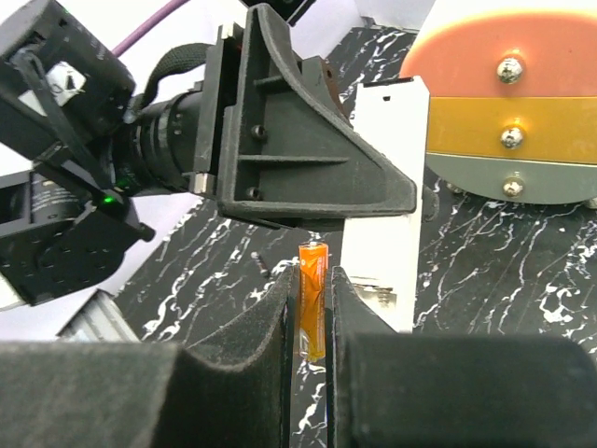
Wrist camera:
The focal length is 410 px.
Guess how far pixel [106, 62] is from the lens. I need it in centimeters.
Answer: about 21.6 cm
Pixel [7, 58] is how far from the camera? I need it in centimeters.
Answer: about 19.1 cm
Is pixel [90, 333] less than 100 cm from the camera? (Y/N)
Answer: Y
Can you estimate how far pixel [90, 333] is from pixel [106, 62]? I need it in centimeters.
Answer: about 58.4 cm
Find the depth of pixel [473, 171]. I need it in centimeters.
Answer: about 43.4 cm
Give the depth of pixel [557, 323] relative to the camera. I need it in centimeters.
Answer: about 37.9 cm
